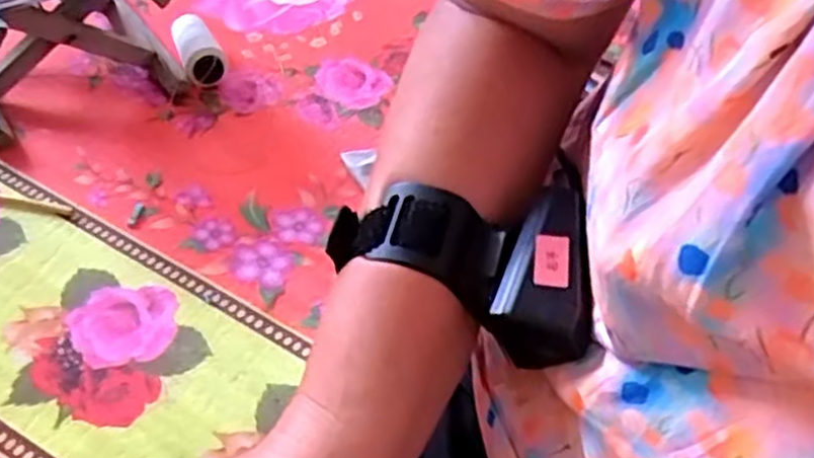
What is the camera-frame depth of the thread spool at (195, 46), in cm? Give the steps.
Edge pixels: (181, 15), (216, 84)
Actual span across the view ≈ 10.0 cm
Span in pixels = sqrt((216 - 181)^2 + (84 - 15)^2) = 77 px
Focal length ≈ 760 px
Depth = focal length * actual span / span in pixels = 760 * 10.0 / 77 = 98.7 cm
